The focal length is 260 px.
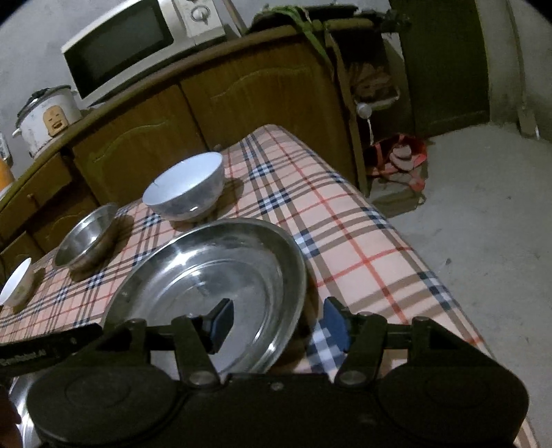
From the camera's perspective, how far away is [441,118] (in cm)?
119.5

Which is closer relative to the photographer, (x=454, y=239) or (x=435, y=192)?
(x=454, y=239)

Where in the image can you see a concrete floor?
(483, 214)

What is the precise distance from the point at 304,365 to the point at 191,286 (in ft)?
0.406

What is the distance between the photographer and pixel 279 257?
198 millimetres

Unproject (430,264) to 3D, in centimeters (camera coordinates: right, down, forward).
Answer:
(47.3, 7.1, 69.1)

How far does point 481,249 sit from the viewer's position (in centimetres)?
64.8

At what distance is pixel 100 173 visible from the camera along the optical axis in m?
0.585

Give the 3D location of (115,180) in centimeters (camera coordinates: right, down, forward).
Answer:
(-45.7, -17.3, 61.1)

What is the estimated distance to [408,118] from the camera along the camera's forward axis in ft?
3.756

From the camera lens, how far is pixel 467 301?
55.3 cm

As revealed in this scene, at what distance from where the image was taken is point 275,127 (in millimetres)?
562

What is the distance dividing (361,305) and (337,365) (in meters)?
0.047

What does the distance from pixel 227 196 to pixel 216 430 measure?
0.356 metres

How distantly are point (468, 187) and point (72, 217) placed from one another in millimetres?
1530

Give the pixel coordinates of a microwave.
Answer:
(121,45)

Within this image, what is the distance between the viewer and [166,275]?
9.28 inches

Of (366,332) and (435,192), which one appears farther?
(435,192)

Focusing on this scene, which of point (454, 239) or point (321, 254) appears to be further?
point (454, 239)
